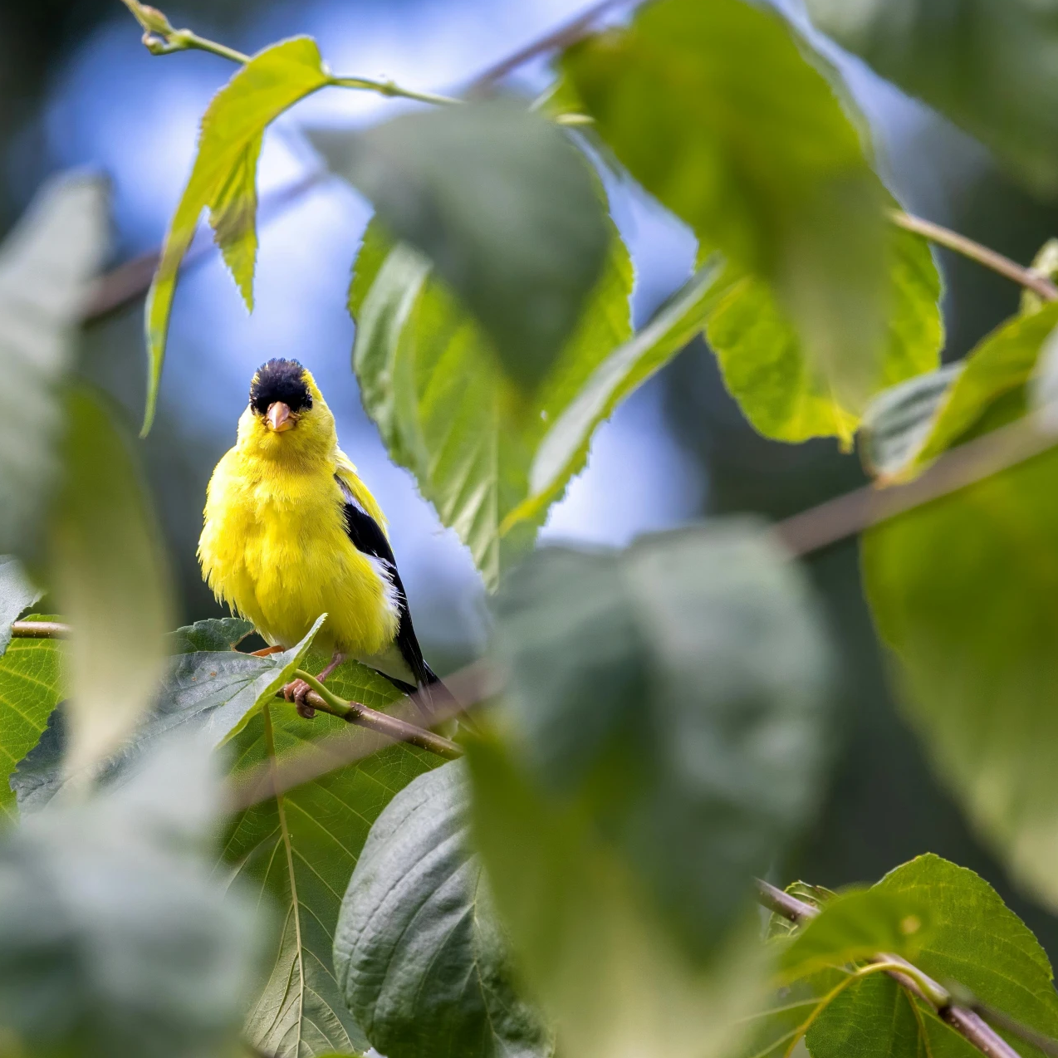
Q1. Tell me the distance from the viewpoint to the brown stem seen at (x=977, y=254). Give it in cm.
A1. 63.7 centimetres

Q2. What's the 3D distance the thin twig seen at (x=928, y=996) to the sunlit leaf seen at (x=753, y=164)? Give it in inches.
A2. 11.7 inches

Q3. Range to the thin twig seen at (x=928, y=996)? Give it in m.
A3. 0.676 metres

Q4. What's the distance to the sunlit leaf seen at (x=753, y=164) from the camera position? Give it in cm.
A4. 47.2 centimetres

